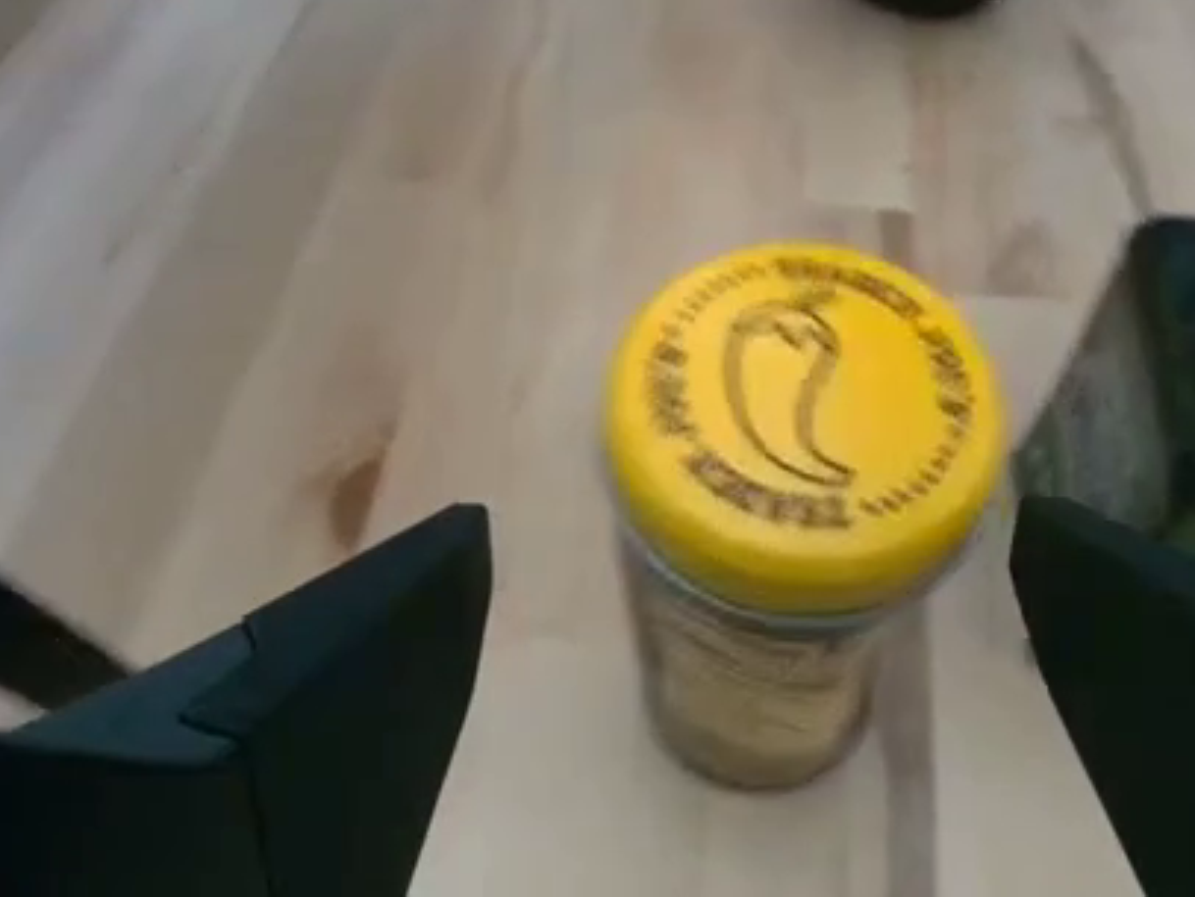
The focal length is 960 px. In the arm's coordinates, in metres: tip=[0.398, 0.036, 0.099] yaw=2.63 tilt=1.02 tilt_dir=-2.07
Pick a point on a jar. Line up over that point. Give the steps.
Jar: at (802, 513)
Going straight down, the gripper lands at: (767, 544)
Error right in the image ≈ 0.003 m
Error up in the image ≈ 0.001 m
Image right, in the arm's axes = (cos(yaw), sin(yaw)) = (cos(2.63), sin(2.63)) = (-0.872, 0.490)
Image up, in the arm's axes = (-sin(yaw), cos(yaw)) = (-0.490, -0.872)
Move = error right · image right + error up · image up = 0.003 · (-0.872, 0.490) + 0.001 · (-0.490, -0.872) = (-0.003, 0.001) m
New position = tip + move = (0.398, 0.036) + (-0.003, 0.001) = (0.395, 0.037) m
Distance to move = √((-0.003)² + 0.001²) = 0.003 m
Lined up before moving (within 0.02 m)? 0.003 < 0.02, so yes
